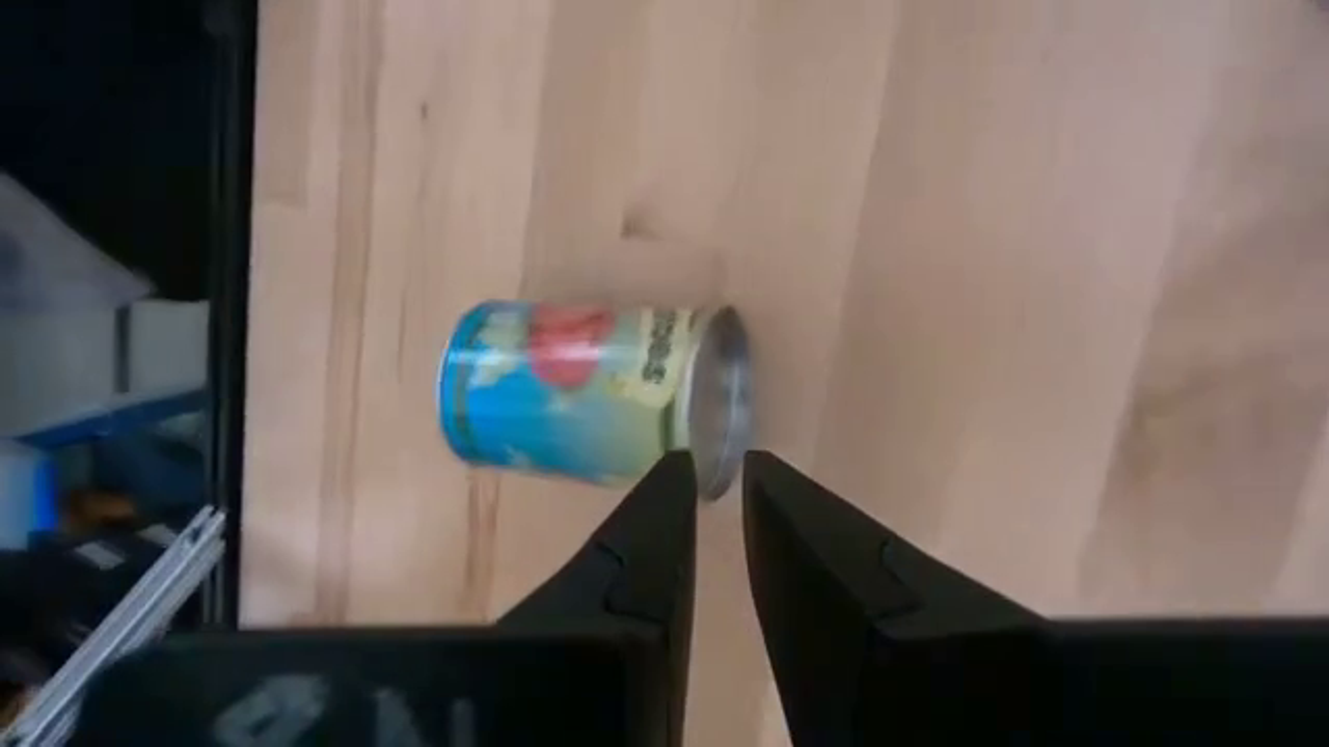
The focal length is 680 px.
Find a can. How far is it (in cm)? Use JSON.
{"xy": [584, 386], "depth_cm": 22.2}
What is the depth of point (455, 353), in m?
0.242
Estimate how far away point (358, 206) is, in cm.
34.0
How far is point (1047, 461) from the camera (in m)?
0.226
